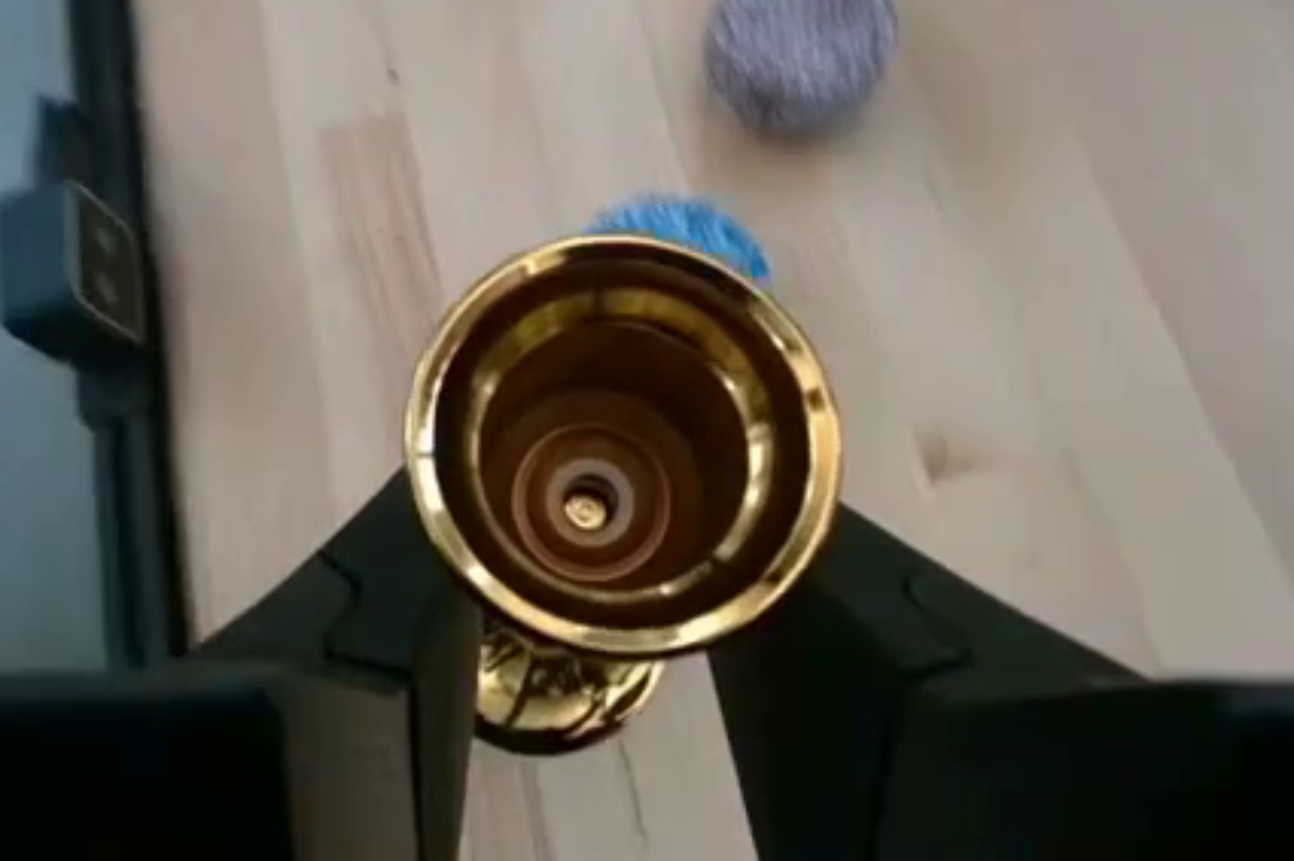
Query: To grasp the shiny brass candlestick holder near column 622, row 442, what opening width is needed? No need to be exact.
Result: 3 centimetres.
